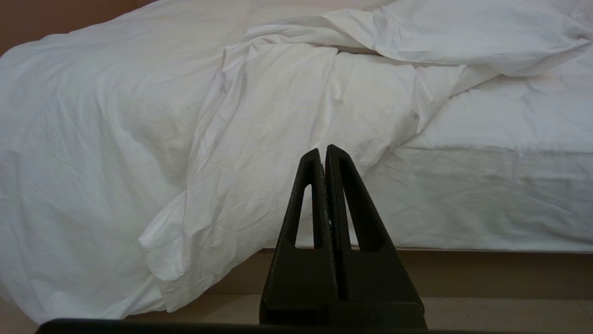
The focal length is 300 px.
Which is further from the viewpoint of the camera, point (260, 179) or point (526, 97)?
point (526, 97)

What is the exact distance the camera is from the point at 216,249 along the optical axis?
0.411 m

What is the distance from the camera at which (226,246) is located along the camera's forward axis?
41.0cm

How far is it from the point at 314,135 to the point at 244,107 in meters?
0.097

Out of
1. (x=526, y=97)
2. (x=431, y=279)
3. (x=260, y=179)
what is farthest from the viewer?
(x=431, y=279)

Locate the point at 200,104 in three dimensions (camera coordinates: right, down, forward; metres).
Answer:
(-0.144, -0.100, 0.460)

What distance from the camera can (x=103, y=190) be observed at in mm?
465

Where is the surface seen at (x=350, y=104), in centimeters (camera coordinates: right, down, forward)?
(7.5, -9.0, 41.5)

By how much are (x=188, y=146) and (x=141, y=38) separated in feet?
1.112

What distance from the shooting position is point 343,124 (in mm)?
409

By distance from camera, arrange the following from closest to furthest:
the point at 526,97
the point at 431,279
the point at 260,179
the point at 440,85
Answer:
the point at 260,179 → the point at 440,85 → the point at 526,97 → the point at 431,279

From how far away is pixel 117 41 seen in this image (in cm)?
60.3

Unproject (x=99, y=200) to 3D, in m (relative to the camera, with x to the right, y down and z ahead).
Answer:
(-0.304, 0.047, 0.466)

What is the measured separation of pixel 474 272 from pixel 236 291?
1.955 ft

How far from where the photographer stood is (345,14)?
495 millimetres

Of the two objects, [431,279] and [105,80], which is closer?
[105,80]

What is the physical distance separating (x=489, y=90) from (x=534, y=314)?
0.623 metres

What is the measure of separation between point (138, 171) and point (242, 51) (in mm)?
242

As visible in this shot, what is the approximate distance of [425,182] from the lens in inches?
19.67

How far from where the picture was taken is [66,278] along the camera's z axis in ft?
1.629

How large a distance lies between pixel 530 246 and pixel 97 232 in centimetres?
77.2

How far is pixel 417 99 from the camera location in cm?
44.3

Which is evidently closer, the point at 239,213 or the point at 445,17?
the point at 239,213
